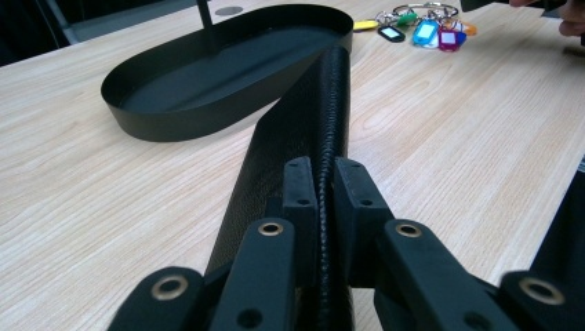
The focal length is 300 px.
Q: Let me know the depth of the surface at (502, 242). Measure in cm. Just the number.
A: 17.3
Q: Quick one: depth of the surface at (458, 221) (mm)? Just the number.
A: 185
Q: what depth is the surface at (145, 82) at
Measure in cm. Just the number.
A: 34.2
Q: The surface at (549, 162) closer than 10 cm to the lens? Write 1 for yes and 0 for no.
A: 0
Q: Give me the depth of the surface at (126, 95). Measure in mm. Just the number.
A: 320
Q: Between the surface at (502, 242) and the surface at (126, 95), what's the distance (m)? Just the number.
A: 0.356
